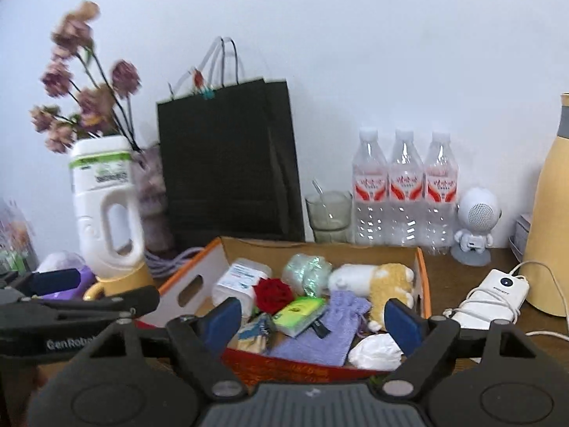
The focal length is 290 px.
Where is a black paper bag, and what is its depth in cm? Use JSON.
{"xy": [231, 163], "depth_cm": 46.8}
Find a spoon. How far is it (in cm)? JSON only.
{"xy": [329, 214], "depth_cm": 54.0}
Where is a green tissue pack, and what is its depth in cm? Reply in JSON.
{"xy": [300, 314], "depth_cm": 35.0}
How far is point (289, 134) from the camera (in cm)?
51.1
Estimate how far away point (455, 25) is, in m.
0.36
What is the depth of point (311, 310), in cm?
35.5
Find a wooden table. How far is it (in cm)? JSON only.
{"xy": [553, 342], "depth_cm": 26.7}
